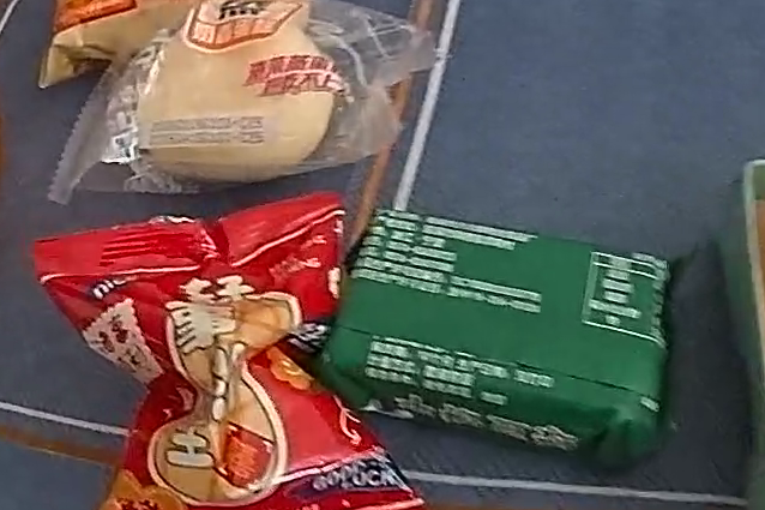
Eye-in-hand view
(1) If the red packet @ (x=228, y=388) were picked up and set down at the green-rimmed tray @ (x=756, y=424), which way would it have moved across the image: left or right?
Solution: right
(2) right or left: to end up in the horizontal centre of the frame, which way does the green packet @ (x=504, y=340) move?
Solution: left
(3) Is the width of the green packet @ (x=504, y=340) small enough for fingers that open to 0.02 m?
Solution: no
(4) In image coordinates, must the green packet @ (x=504, y=340) move up or down to reach the green-rimmed tray @ (x=756, y=424)?
Solution: down
